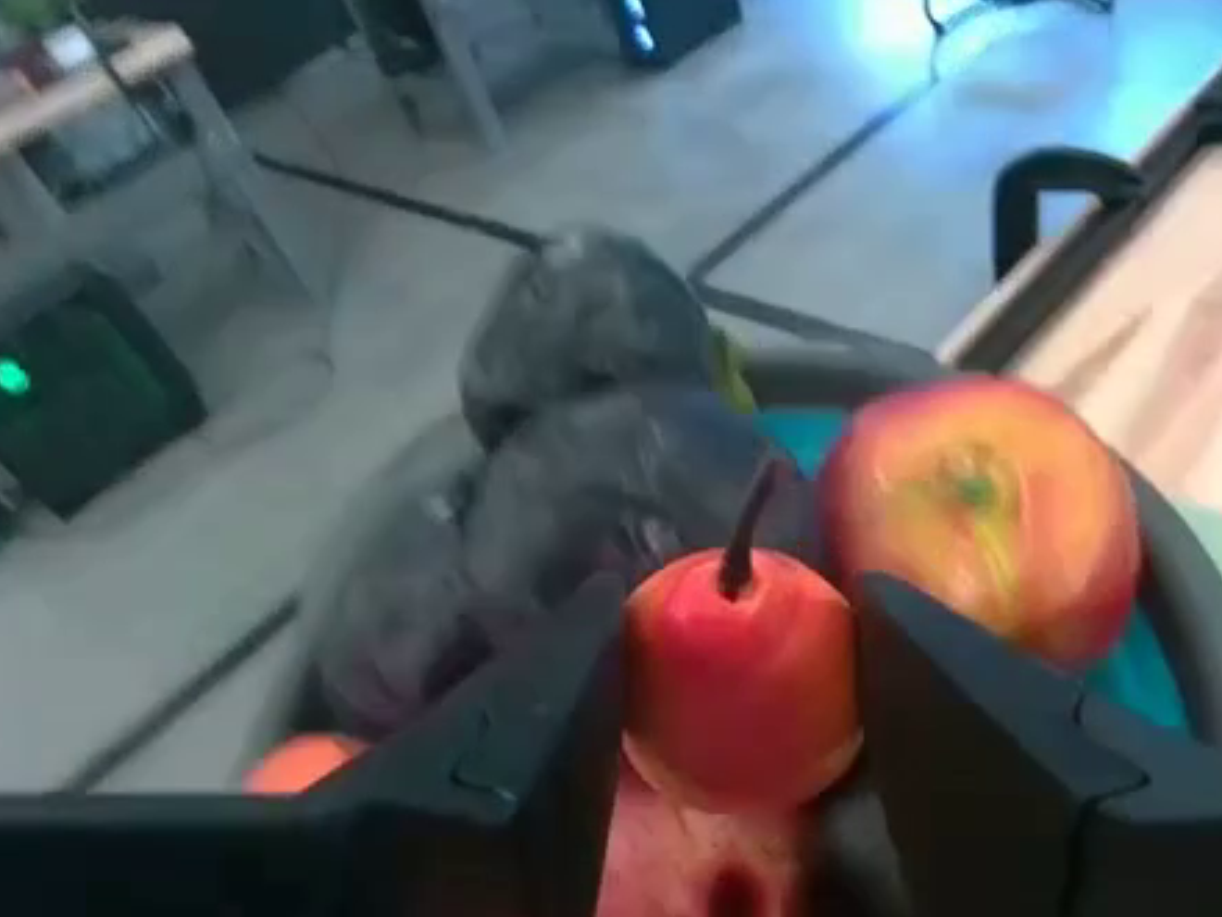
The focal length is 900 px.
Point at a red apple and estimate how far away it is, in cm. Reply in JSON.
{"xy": [984, 515], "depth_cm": 13.6}
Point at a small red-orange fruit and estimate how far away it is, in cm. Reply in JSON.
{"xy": [731, 684], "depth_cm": 10.3}
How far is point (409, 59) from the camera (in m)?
3.392
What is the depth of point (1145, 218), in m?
0.598
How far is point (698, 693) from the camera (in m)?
0.104
